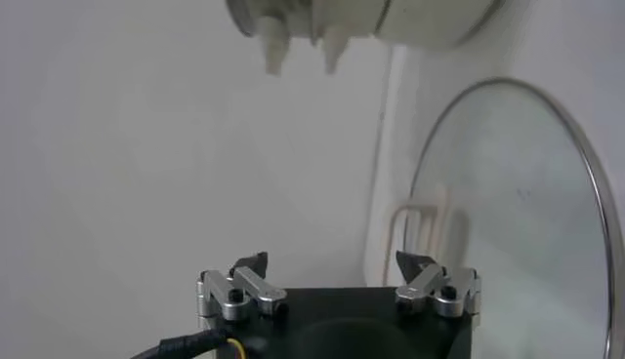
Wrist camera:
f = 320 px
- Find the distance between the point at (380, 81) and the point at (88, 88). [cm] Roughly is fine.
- 58 centimeters
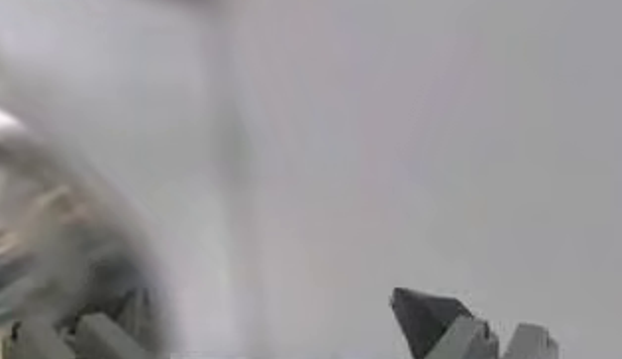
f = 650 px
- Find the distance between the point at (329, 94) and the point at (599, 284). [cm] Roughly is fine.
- 30 centimeters
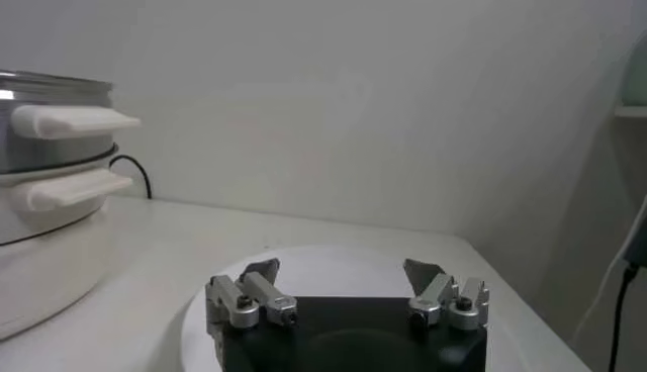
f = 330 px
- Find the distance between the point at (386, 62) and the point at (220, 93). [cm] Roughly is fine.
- 30 centimeters
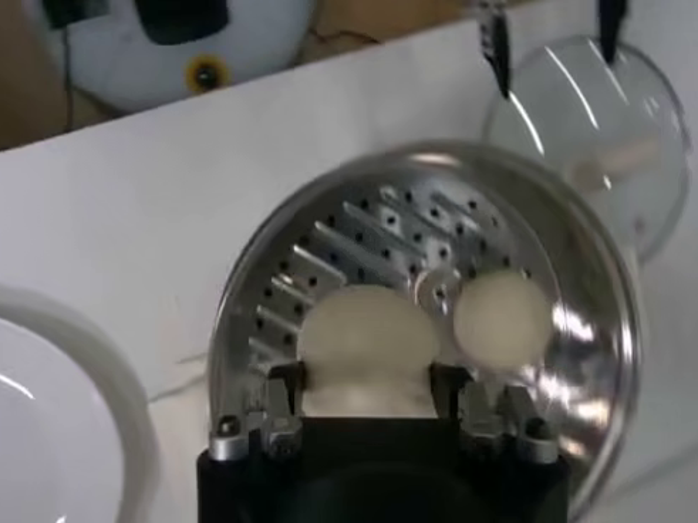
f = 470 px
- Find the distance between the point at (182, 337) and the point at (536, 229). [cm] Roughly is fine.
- 34 centimeters
